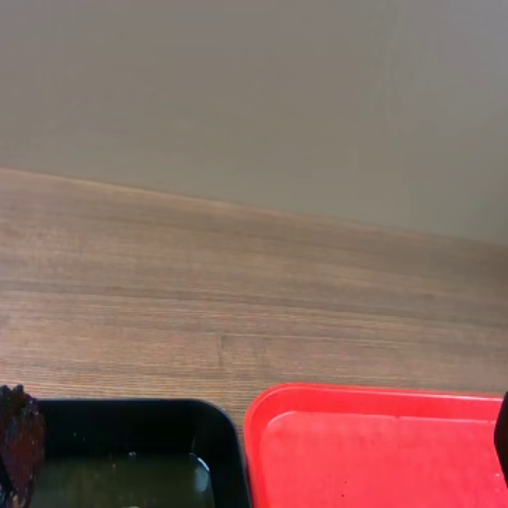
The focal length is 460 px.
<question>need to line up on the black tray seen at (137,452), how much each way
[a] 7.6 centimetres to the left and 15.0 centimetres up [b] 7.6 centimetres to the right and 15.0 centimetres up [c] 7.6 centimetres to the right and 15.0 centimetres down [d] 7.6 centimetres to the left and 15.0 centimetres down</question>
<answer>[d]</answer>
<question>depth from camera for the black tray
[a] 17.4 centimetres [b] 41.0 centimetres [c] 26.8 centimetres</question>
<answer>[c]</answer>
